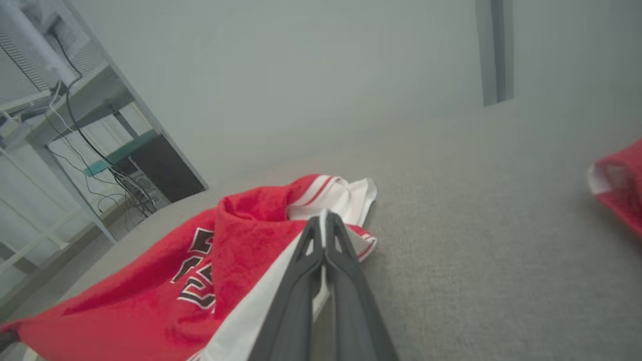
Is pixel (99, 68) in excess of 300 mm from the lens? Yes.
Pixel (369, 102) and pixel (473, 274): which of them is farther from the lens? Pixel (369, 102).
What is the distance between the camera and pixel (104, 208), in millimetres? Roughly 1896 mm.
Range to pixel (178, 168), in millimetres? Roughly 1670 mm.
At what distance from the camera does pixel (589, 331) appear, in millimetres? Roughly 119 mm.
